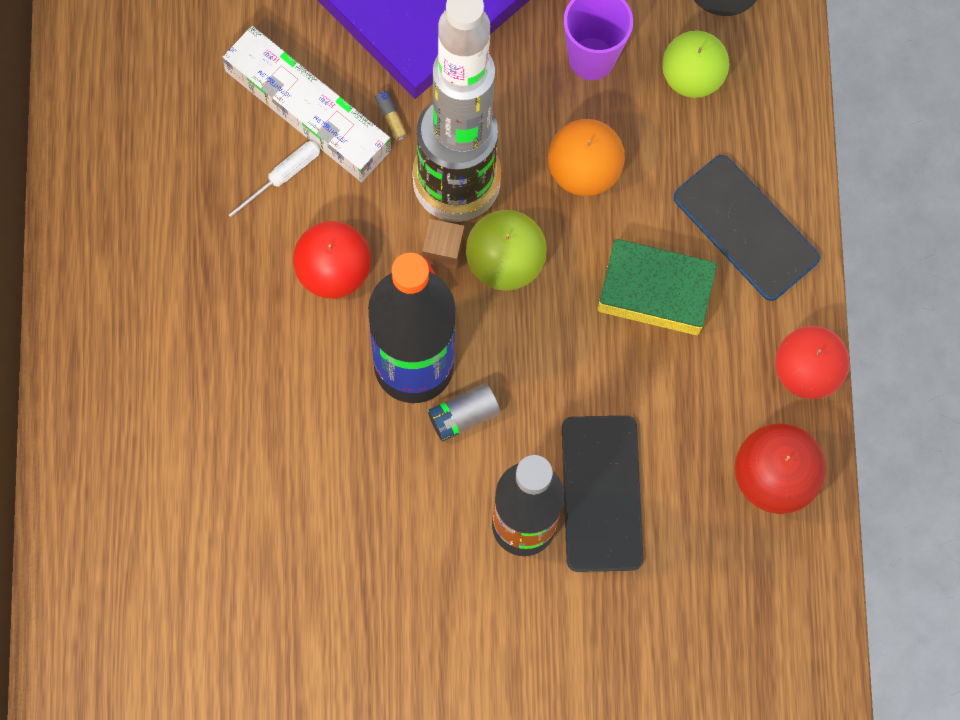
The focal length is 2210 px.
the depth at the screwdriver at 287,169?
(1) 7.3 m
(2) 4.8 m
(3) 2.1 m
(4) 3.2 m
Answer:
(3) 2.1 m
depth from camera for the battery at 391,116
(1) 6.5 m
(2) 11.2 m
(3) 3.7 m
(4) 2.2 m
Answer:
(4) 2.2 m
Answer this for the image: point 101,419 closer to the camera than point 850,280?
(1) No
(2) Yes
Answer:
(2) Yes
Range to the phone at 746,227?
(1) 2.1 m
(2) 3.4 m
Answer:
(1) 2.1 m
Taking depth into account, what's the distance between point 522,533 and the phone at 746,227?
(1) 0.4 m
(2) 0.1 m
(3) 0.7 m
(4) 0.2 m
Answer:
(1) 0.4 m
